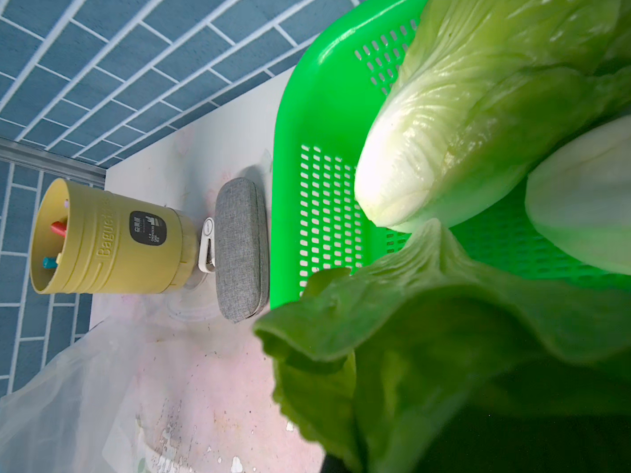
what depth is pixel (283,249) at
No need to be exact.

~22cm

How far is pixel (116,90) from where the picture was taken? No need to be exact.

~50cm

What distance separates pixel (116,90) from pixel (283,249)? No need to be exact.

~44cm

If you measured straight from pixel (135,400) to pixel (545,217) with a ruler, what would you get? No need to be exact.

~62cm

